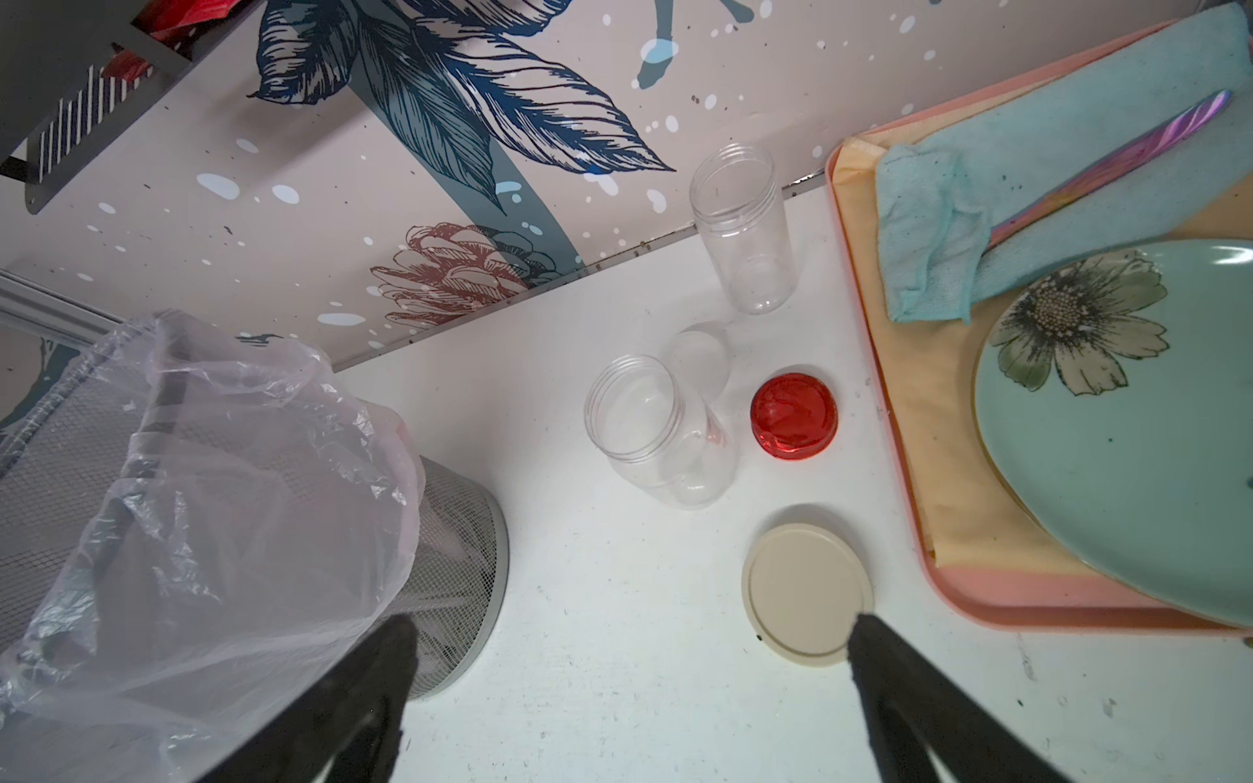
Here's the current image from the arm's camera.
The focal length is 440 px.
Prompt: Give your best guess for how wide the red lid @ column 793, row 414 is.
Response: 6.1 cm or so.

Prompt: Seen from the camera, which is farther off, the blue cloth @ column 955, row 183 or the beige lid @ column 806, row 583?
Response: That's the blue cloth.

Prompt: How much distance separates the camera from the red lid @ column 793, row 414?
Response: The camera is 33.4 cm from the red lid @ column 793, row 414.

